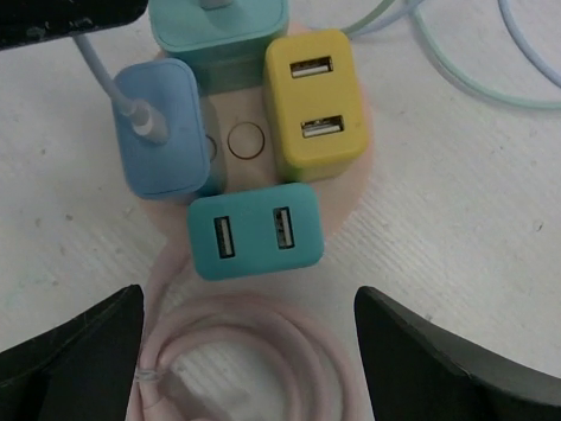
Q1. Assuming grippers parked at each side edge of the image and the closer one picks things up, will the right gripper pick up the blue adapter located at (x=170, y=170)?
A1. no

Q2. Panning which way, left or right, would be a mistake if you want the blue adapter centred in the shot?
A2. right

